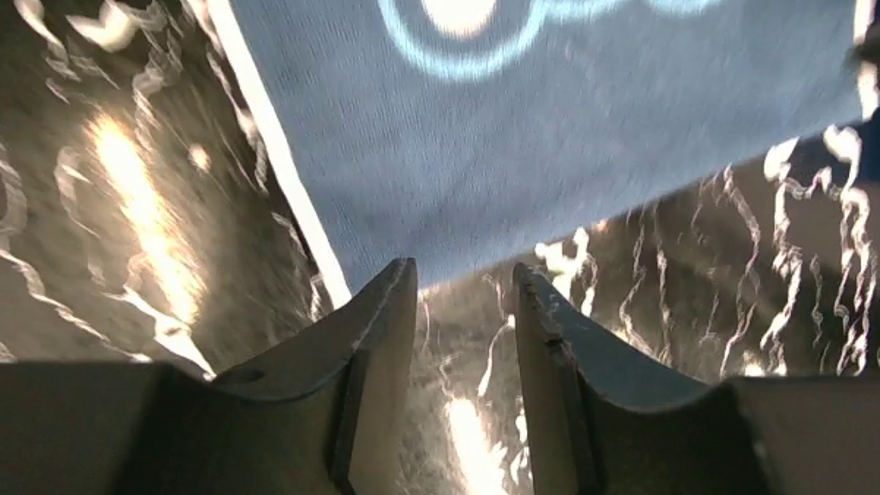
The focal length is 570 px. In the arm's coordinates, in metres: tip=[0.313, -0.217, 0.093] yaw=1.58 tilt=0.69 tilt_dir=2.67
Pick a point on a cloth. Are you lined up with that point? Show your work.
Cloth: at (476, 82)
Where the gripper would land if lowered straight down: (397, 210)
Gap right in the image ≈ 0.027 m
Gap up in the image ≈ 0.048 m
Image right, in the arm's axes = (cos(yaw), sin(yaw)) = (cos(1.58), sin(1.58)) = (-0.009, 1.000)
Image up, in the arm's axes = (-sin(yaw), cos(yaw)) = (-1.000, -0.009)
Move = gap right × image right + gap up × image up = 0.027 × (-0.009, 1.000) + 0.048 × (-1.000, -0.009) = (-0.048, 0.027) m
Target = tip + move = (0.313, -0.217) + (-0.048, 0.027) = (0.265, -0.190) m
Distance to move = √((-0.048)² + 0.027²) = 0.055 m
Lined up (within 0.02 m)? 0.055 ≥ 0.02, so no
